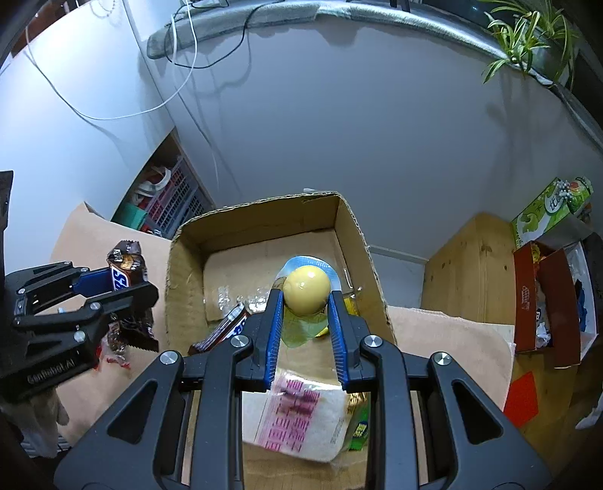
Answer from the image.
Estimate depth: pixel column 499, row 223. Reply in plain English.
51.2 centimeters or so.
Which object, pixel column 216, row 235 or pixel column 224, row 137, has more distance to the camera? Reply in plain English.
Pixel column 224, row 137 is the farther one.
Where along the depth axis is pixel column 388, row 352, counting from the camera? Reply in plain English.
Roughly 7.1 centimeters from the viewpoint.
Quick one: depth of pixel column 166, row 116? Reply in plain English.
That's 52.9 centimeters.
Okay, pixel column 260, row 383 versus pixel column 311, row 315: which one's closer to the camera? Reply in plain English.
Pixel column 260, row 383 is the nearer one.
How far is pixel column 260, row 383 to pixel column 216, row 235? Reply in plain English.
About 18.3 centimeters apart.
